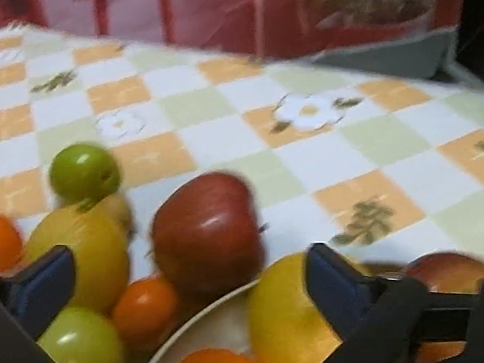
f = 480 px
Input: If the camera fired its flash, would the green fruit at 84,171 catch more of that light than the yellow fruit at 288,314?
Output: no
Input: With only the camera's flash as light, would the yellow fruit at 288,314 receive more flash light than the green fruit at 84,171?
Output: yes
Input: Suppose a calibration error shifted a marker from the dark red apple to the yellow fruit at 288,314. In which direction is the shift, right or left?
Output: right
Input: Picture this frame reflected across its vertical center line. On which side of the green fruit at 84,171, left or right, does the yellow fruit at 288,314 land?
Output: left
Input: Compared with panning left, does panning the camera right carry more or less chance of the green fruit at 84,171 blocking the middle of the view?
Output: less
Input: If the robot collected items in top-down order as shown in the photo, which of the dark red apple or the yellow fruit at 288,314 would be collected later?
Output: the yellow fruit
